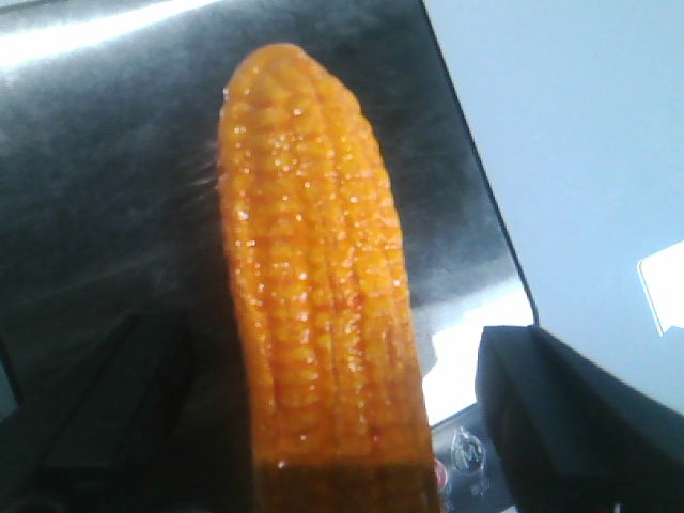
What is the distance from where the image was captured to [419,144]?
0.501 feet

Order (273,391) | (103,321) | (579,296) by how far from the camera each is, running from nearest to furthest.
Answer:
(273,391), (103,321), (579,296)

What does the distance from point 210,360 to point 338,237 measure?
52 millimetres

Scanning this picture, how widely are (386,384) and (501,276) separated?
0.238 feet

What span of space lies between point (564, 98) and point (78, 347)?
7.74 inches

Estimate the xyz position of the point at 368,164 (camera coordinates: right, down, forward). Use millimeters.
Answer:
(5, -14, 110)

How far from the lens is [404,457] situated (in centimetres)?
9.2

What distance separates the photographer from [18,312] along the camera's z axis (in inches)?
4.72

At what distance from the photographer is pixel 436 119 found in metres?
0.15

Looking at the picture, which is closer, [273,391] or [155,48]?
[273,391]

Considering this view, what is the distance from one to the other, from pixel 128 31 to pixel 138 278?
2.45 inches

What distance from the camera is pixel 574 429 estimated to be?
0.08 metres

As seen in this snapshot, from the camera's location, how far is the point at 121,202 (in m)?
0.13

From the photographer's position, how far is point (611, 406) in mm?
76

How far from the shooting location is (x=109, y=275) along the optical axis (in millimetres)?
126

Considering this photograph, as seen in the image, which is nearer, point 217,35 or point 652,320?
point 217,35

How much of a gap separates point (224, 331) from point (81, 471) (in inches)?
2.50

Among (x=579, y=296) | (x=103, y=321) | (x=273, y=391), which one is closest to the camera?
(x=273, y=391)

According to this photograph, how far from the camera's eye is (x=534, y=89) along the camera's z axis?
0.21m

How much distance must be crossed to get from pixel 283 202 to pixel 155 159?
48 mm

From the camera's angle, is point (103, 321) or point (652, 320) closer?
point (103, 321)

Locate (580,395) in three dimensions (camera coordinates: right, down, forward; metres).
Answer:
(0.038, 0.026, 0.083)

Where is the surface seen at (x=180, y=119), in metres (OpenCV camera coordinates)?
(-0.042, -0.029, 0.135)
